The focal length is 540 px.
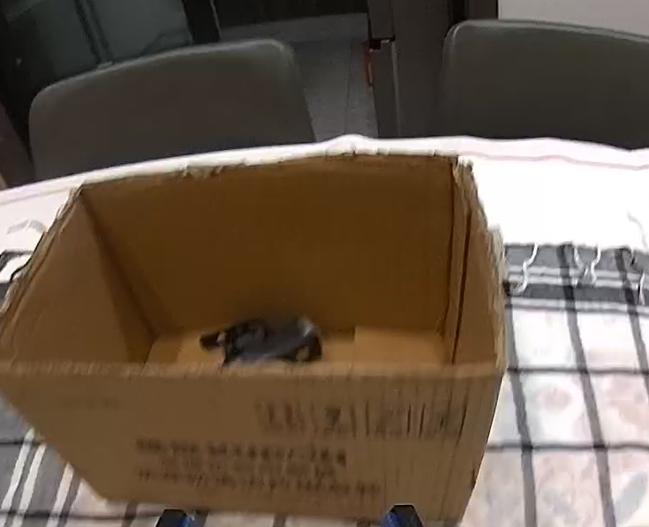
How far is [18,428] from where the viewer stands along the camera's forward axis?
1.196ft

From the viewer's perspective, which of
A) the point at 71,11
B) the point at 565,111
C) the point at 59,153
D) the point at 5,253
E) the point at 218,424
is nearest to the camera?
the point at 218,424

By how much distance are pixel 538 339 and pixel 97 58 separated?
5.040 ft

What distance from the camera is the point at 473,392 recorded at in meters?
0.187

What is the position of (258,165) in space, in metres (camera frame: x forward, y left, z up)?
(0.305, 0.036, 0.056)

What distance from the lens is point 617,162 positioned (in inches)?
21.16

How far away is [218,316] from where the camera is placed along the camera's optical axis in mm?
387

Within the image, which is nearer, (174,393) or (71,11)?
(174,393)

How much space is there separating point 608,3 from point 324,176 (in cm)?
127.3

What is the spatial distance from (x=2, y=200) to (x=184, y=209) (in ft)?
1.570

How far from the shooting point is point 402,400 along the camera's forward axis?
194mm

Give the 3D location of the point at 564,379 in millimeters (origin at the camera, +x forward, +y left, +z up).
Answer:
(345, -167, -73)

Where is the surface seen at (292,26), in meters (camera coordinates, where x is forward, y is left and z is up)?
(3.047, 0.163, 1.438)

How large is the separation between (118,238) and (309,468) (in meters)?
0.203

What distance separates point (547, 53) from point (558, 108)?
0.068 meters

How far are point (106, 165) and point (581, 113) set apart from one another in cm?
58.9

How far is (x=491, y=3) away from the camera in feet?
3.929

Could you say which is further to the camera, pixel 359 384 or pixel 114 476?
pixel 114 476

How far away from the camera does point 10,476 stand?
13.06 inches

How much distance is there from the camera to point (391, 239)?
1.077ft

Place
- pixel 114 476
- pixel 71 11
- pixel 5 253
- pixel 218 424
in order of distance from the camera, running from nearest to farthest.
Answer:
pixel 218 424
pixel 114 476
pixel 5 253
pixel 71 11

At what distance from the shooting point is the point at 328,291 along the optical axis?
0.363 meters

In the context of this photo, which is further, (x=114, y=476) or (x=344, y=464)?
(x=114, y=476)
